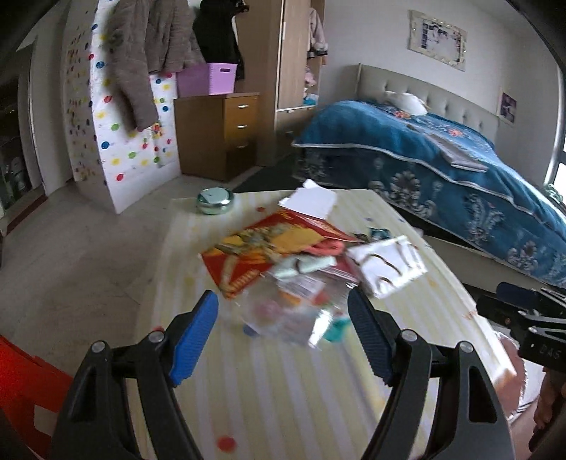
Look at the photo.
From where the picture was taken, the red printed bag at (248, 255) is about 21.2 centimetres away.
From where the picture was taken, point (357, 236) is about 31.1 centimetres away.
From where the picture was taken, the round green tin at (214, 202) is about 33.6 centimetres away.
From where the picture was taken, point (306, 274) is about 22.5 centimetres away.
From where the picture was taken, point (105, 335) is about 50.8 centimetres away.
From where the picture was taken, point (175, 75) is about 101.0 centimetres away.
